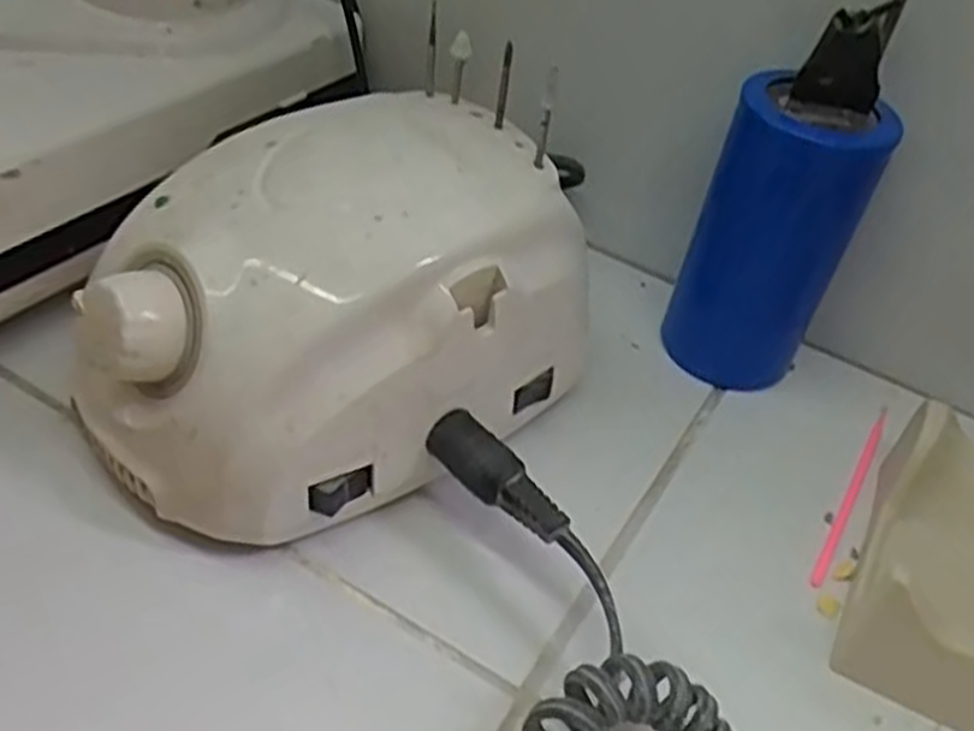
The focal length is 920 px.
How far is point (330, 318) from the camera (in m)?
0.23
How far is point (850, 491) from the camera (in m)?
0.30
